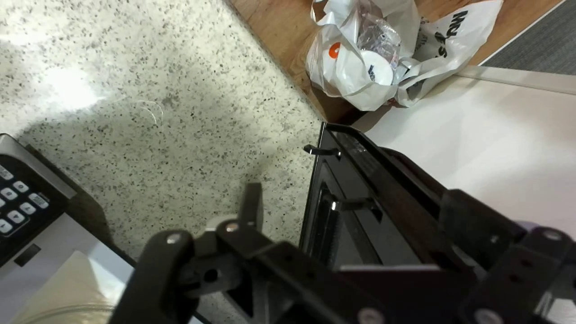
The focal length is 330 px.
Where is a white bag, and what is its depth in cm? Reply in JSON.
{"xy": [441, 44], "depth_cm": 90.2}
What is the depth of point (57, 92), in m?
0.347
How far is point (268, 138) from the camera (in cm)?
38.1
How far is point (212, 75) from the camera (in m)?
0.356
